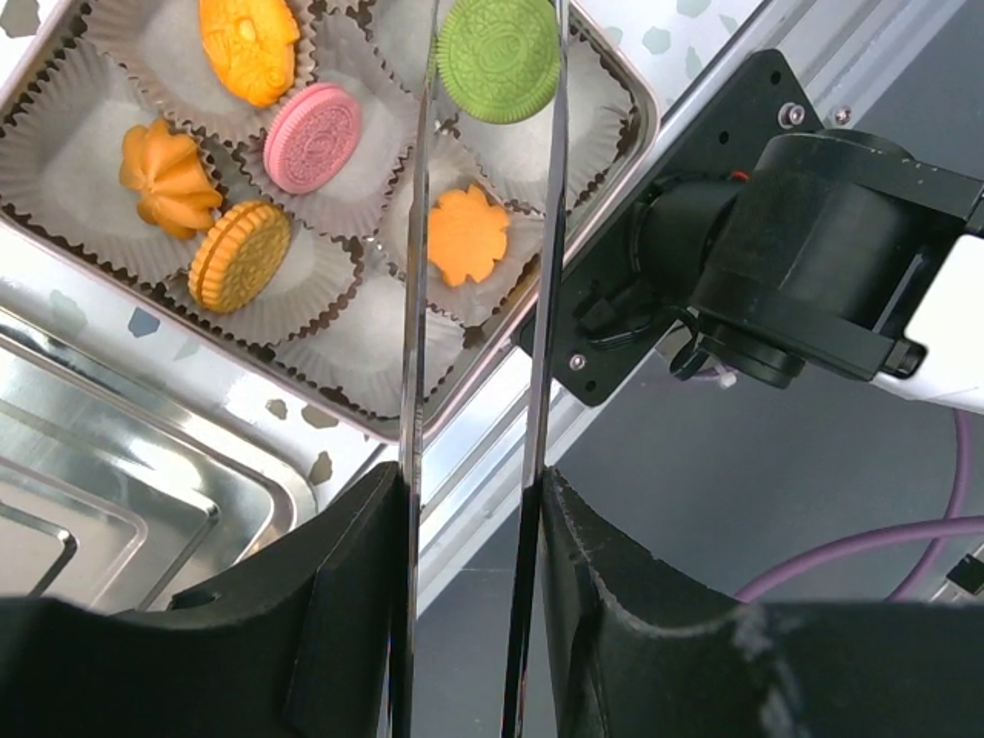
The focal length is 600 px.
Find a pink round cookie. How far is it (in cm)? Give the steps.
Location: (312, 139)
Edge pixels: (277, 185), (346, 93)
Size in pixels = √((346 − 277)² + (185 − 93)²) = 115 px
Real size ≈ 4.3 cm
Distance = focal length × real size ÷ size in pixels = 600 × 4.3 ÷ 115 = 22.4 cm
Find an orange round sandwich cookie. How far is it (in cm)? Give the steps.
Location: (240, 254)
Edge pixels: (203, 304), (276, 207)
Size in pixels = √((276 − 203)² + (304 − 207)²) = 121 px
Real size ≈ 4.5 cm
Distance = focal length × real size ÷ size in pixels = 600 × 4.5 ÷ 121 = 22.3 cm
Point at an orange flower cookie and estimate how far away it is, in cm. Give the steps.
Location: (466, 239)
Edge pixels: (464, 279), (471, 184)
Size in pixels = √((471 − 464)² + (279 − 184)²) = 95 px
Real size ≈ 4.2 cm
Distance = focal length × real size ÷ size in pixels = 600 × 4.2 ÷ 95 = 26.5 cm
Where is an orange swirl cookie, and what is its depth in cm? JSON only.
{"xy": [162, 168], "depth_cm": 21.0}
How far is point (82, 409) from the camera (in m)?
0.26
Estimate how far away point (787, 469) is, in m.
0.42
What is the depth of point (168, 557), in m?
0.30
